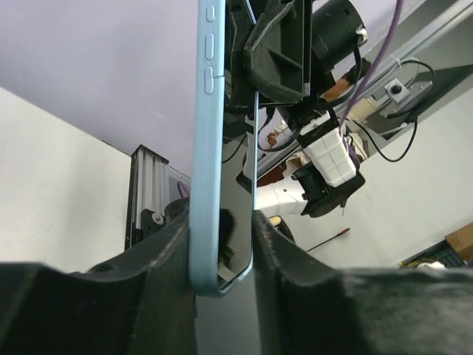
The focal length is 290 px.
fingers to the light blue phone case at pixel column 204, row 212 how far
Reply in plain English.
The fingertips are 4.1 centimeters from the light blue phone case at pixel column 204, row 212.
